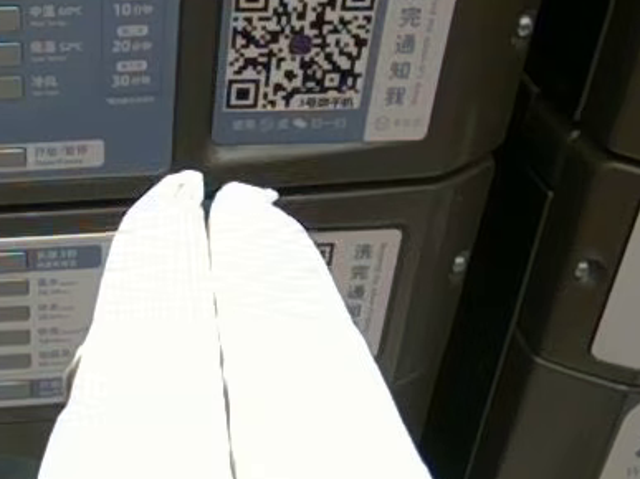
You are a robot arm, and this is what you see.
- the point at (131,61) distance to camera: 45 cm.
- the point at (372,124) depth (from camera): 51 cm.
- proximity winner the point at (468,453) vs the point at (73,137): The point at (73,137).
